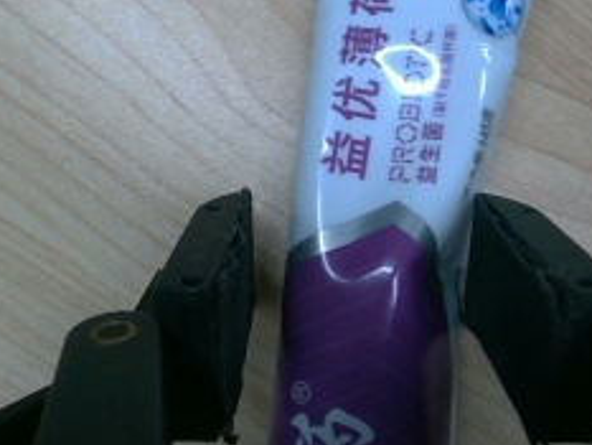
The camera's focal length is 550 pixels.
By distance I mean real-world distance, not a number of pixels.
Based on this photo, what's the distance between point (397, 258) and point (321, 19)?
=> 4.8 centimetres.
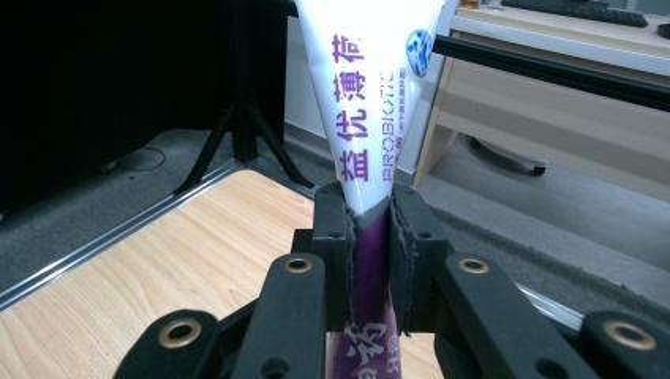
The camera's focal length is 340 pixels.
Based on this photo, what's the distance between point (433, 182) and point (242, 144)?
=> 88.4 centimetres.
